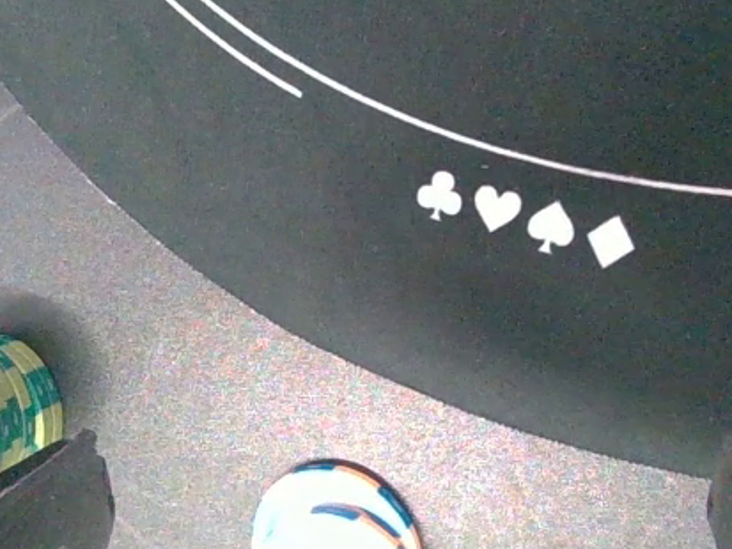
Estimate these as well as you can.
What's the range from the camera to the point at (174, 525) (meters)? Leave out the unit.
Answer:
0.173
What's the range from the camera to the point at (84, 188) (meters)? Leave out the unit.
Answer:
0.167
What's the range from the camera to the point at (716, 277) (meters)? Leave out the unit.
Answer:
0.116
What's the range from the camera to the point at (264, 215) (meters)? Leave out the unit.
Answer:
0.148
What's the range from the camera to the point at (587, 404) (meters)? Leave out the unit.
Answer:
0.129
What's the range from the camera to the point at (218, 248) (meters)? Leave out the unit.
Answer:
0.153
